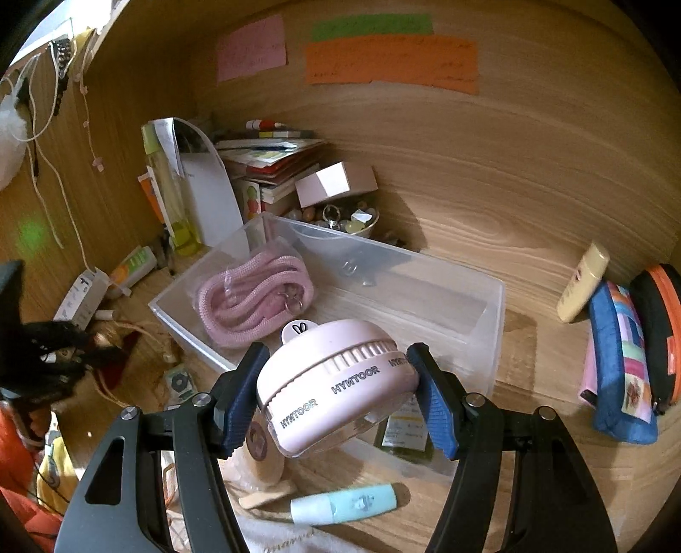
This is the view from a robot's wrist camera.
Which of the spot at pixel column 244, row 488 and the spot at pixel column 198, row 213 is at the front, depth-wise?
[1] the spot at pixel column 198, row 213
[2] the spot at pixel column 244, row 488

2

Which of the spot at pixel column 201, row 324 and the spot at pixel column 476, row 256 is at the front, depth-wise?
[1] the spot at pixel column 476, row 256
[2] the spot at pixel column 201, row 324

2

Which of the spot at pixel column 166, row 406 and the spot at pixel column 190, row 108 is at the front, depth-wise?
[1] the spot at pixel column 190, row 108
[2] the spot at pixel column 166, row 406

2

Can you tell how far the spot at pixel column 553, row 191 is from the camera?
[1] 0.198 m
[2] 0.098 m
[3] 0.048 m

1

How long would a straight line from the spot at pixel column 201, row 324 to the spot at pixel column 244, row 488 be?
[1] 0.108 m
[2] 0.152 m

2

